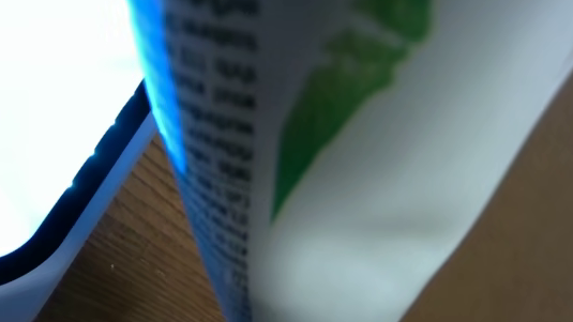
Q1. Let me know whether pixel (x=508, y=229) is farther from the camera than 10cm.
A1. Yes

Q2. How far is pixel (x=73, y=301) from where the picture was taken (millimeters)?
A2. About 154mm.

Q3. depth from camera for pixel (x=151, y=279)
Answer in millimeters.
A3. Its depth is about 192mm.

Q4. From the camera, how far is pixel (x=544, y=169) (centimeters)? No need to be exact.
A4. It's 19cm away.

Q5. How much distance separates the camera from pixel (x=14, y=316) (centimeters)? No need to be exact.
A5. I'd say 8cm.

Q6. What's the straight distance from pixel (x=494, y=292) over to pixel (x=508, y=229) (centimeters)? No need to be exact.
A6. roughly 11cm

